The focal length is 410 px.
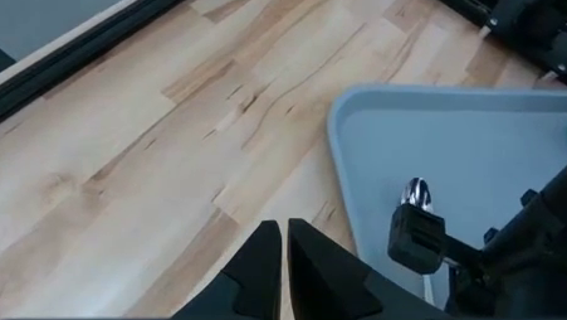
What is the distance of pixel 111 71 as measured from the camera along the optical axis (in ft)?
1.336

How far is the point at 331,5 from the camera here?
22.02 inches

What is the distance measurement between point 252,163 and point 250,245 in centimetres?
31.8

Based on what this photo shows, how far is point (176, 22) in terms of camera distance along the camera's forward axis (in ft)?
1.526

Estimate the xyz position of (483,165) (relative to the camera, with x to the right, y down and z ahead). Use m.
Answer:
(0.228, 0.007, 0.491)

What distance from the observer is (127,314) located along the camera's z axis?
0.306 meters

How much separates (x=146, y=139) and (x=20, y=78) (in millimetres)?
128

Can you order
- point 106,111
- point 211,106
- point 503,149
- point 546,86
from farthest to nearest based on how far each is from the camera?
point 546,86
point 503,149
point 211,106
point 106,111

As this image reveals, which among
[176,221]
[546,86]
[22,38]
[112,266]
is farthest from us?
[22,38]

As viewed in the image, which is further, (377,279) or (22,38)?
(22,38)

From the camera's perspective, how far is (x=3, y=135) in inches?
13.45

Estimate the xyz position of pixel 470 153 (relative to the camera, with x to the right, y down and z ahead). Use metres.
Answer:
(0.216, -0.008, 0.495)

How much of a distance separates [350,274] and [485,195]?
44.8 centimetres

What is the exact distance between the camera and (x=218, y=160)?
0.395 meters

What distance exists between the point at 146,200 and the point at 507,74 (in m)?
0.514

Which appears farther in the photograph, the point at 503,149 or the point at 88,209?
the point at 503,149

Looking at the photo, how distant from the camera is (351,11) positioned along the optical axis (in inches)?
22.23

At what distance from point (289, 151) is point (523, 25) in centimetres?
41.0

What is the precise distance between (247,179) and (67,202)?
16.3 centimetres

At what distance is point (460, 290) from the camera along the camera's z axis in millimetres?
313

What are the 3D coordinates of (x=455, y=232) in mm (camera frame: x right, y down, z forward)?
(175, 74, 433)

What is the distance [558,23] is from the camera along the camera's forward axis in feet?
1.886

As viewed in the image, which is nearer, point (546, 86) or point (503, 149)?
point (503, 149)
